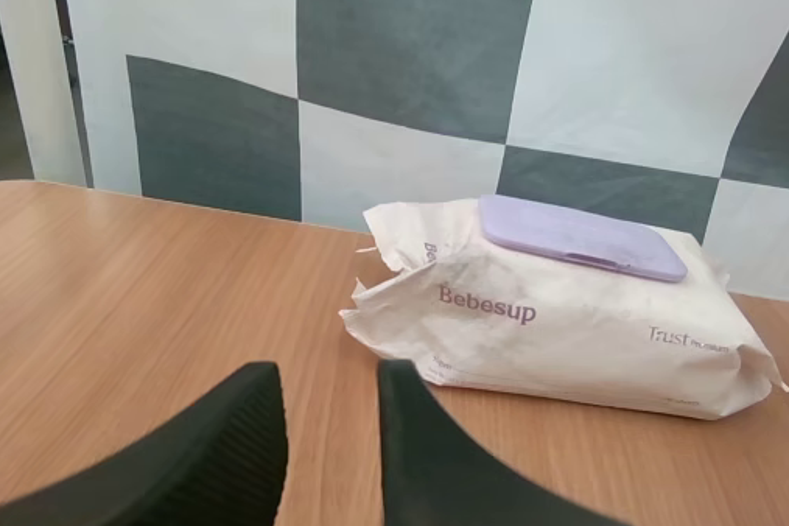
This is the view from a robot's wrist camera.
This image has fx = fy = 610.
> The pack — depth? Tell me briefly.
From the viewpoint of this photo, the pack is 0.294 m away.
> How long is the pack, as best you can tell? Tell me briefly.
The overall length of the pack works out to 0.181 m.
> What's the grasp width for the pack? Tell me briefly.
A grasp on the pack requires a jaw opening of about 0.105 m.
